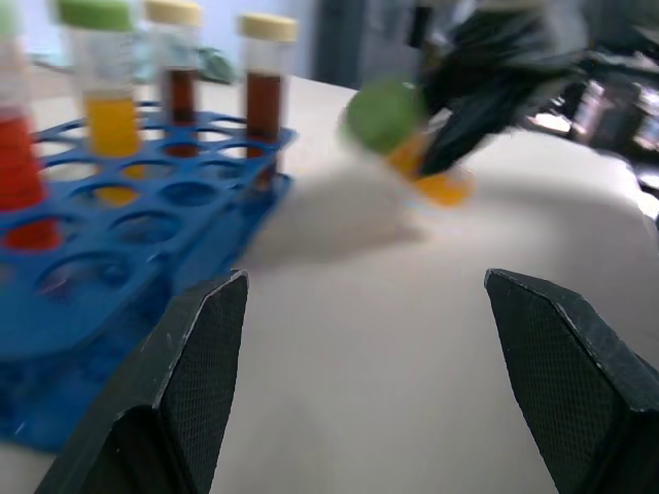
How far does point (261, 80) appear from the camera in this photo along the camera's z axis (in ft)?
0.84

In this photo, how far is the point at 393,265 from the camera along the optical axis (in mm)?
233

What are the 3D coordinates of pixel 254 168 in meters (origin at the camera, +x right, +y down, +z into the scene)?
(-0.044, -0.046, 0.233)

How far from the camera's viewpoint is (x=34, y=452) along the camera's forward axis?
121 mm

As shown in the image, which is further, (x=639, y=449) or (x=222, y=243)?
(x=222, y=243)

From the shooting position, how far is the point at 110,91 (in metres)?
0.20

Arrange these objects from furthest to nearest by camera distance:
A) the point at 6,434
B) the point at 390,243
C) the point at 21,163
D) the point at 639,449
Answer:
1. the point at 390,243
2. the point at 21,163
3. the point at 6,434
4. the point at 639,449

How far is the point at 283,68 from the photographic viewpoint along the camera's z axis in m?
0.26

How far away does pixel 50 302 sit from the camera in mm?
119

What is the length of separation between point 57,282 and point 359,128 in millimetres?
139

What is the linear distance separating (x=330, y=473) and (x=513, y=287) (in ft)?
0.26

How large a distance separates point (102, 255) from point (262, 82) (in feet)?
0.53

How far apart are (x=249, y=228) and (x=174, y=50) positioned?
126 mm

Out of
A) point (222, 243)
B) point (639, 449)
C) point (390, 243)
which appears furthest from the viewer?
point (390, 243)

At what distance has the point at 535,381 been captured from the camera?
0.254 feet

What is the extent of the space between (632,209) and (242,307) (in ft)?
1.32

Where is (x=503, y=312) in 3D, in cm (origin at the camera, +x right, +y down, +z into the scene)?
(3.9, 1.4, 9.2)

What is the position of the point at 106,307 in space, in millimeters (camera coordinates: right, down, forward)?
(-68, 18, 121)

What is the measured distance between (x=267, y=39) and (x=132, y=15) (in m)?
0.08

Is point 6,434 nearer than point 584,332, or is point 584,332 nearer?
point 584,332

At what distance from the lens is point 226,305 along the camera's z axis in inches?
3.34

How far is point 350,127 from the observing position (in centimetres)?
19.6

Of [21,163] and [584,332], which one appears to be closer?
[584,332]
